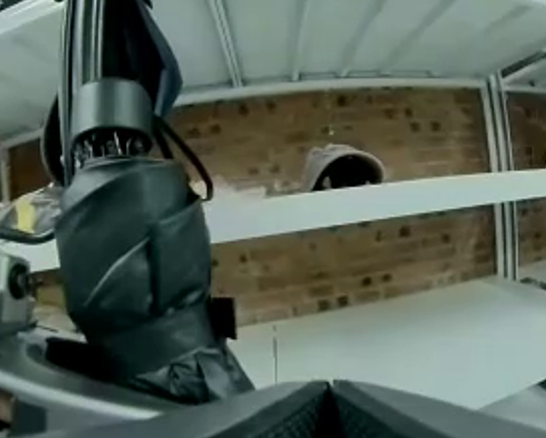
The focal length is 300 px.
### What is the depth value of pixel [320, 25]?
66.2 centimeters

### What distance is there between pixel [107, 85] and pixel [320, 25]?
68.8 centimeters

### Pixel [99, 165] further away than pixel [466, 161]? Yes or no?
No

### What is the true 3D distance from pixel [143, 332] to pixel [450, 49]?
104.3 centimeters

